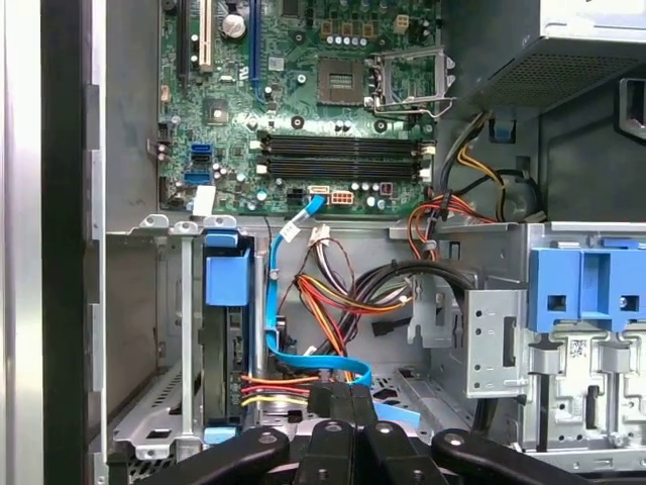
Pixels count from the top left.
Q1. How far is the disk @ (223,333) located from the point at (450,86) in centimeters?
A1. approximately 27.7 cm

Q2. How far is the point at (451,162) located from the point at (213,147) in centimeters?
A2. approximately 21.0 cm

Q3. How far is the point at (162,299) located from the point at (440,328) in centimeters?
A3. approximately 24.5 cm

Q4. How far is the point at (138,401) located from the point at (547,302) in centimeters?
A4. approximately 27.0 cm

Q5. How much farther than the disk @ (223,333) is the point at (451,162) from the camera in centimeters?
A5. approximately 13.7 cm

Q6. Which is further into the scene, the point at (138,401) or the point at (213,147)?
A6. the point at (213,147)

Q7. I'm checking: the point at (440,328) further than 50 cm from the camera? Yes or no?
A7. no

